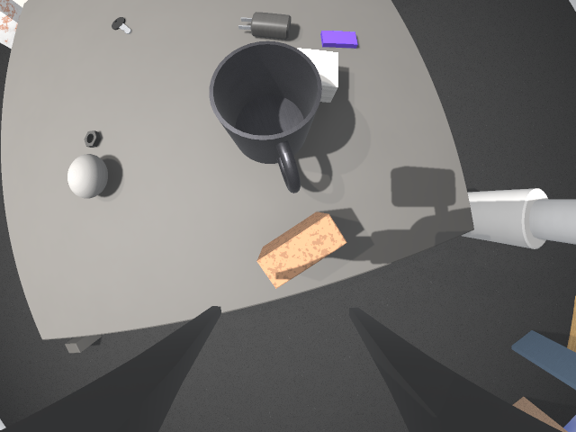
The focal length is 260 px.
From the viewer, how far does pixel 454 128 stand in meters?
1.17

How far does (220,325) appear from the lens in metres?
1.18

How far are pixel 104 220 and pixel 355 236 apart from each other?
11.58 inches

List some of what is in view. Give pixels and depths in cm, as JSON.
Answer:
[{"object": "cube", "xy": [326, 70], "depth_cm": 22.8}, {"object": "block", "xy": [338, 39], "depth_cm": 25.7}, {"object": "box", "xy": [300, 247], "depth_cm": 20.1}, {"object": "plug", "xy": [268, 25], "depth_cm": 23.8}, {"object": "nut", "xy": [94, 140], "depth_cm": 25.3}, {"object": "ball", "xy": [87, 175], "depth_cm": 22.1}]

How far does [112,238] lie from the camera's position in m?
0.27

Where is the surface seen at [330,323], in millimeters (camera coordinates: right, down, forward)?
(206, 517, 1192)

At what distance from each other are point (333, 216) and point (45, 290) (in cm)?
42.5

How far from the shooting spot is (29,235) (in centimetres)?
26.3

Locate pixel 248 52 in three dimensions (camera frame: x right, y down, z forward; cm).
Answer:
(-3.0, -12.3, 17.3)

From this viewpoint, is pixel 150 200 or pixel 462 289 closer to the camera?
pixel 150 200

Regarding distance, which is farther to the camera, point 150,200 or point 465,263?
point 465,263

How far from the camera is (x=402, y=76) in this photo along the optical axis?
27.1 cm

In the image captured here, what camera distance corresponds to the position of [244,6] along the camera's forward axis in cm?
26.1

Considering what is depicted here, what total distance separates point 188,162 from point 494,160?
1.62m

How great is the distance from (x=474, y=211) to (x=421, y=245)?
7.74 inches

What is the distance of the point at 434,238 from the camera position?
27.9cm

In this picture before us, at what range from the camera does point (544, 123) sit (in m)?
1.20

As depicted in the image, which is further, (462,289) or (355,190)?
(462,289)
